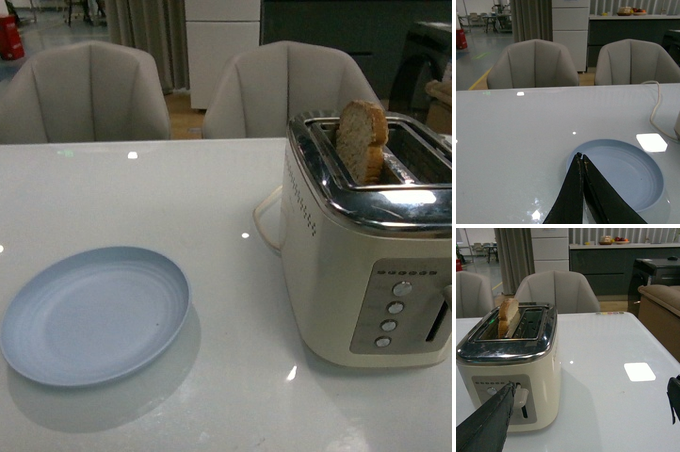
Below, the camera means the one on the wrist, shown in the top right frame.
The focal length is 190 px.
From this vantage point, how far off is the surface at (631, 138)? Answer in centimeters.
approximately 53.0 centimeters

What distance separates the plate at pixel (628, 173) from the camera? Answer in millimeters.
approximately 415 millimeters

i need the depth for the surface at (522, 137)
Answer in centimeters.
approximately 53.4 centimeters

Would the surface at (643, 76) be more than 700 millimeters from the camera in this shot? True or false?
true

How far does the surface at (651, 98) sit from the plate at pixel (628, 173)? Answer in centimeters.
approximately 45.3 centimeters

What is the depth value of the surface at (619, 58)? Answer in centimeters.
approximately 102.8 centimeters

